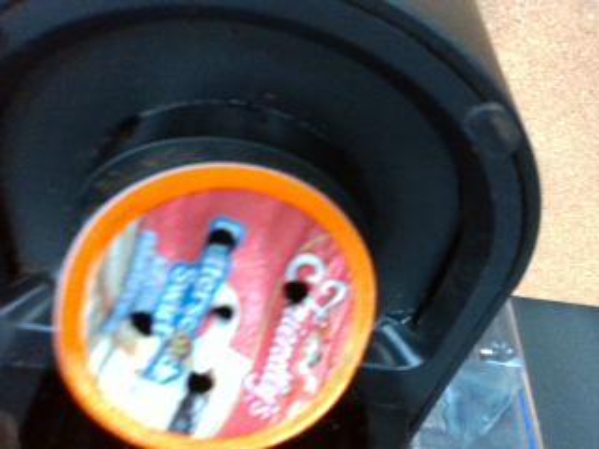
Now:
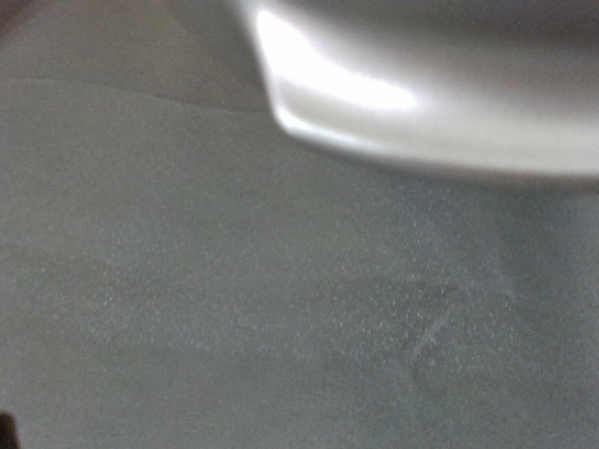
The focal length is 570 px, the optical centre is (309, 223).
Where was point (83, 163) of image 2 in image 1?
out of view
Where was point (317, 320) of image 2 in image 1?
out of view
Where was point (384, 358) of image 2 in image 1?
out of view
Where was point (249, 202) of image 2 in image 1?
out of view
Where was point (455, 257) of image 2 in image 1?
out of view
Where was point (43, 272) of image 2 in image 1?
out of view
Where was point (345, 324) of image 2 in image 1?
out of view
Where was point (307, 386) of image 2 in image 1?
out of view
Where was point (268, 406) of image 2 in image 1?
out of view
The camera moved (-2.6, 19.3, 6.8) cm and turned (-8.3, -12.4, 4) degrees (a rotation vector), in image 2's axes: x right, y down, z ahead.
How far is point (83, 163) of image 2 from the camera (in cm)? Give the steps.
Match in image 1: out of view, so can't triangulate
Depth ≈ 33.9 cm
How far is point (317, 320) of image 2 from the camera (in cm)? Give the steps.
Match in image 1: out of view, so can't triangulate
Depth ≈ 26.8 cm
